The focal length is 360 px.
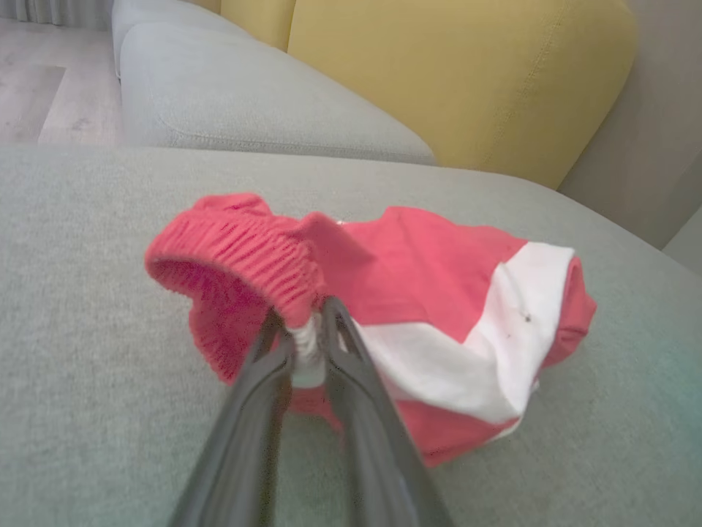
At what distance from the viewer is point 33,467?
99mm

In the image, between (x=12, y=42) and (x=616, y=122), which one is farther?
(x=12, y=42)

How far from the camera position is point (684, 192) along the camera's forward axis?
0.804m

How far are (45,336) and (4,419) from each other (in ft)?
0.123

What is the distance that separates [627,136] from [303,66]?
2.771ft

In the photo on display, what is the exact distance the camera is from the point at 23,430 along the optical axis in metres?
0.105

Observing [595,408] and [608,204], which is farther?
[608,204]

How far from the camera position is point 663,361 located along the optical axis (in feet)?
0.914

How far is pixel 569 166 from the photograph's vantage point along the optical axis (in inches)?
34.22

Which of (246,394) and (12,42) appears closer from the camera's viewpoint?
(246,394)

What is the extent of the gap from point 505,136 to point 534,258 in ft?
2.057

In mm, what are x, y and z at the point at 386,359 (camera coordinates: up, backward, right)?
(-30, -114, 11)

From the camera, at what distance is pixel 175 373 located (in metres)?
0.140

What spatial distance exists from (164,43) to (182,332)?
3.281 ft

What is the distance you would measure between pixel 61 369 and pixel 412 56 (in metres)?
0.953

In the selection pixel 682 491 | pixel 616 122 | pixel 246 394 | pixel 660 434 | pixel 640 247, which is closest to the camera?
pixel 246 394

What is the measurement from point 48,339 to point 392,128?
732 millimetres

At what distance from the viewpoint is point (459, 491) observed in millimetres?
147

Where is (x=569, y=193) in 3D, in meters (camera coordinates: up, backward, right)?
(0.165, -0.916, 0.517)

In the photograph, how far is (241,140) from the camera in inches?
20.80

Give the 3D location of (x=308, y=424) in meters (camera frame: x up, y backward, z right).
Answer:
(-0.067, -0.144, -0.017)

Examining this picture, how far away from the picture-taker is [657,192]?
781 millimetres

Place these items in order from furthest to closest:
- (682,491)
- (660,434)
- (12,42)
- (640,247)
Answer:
1. (12,42)
2. (640,247)
3. (660,434)
4. (682,491)
